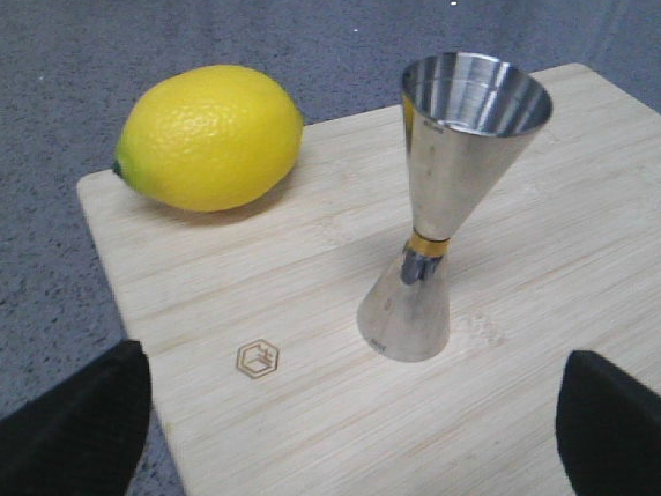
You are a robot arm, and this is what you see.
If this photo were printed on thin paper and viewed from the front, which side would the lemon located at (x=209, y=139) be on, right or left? left
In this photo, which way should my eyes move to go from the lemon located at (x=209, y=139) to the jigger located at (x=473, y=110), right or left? right
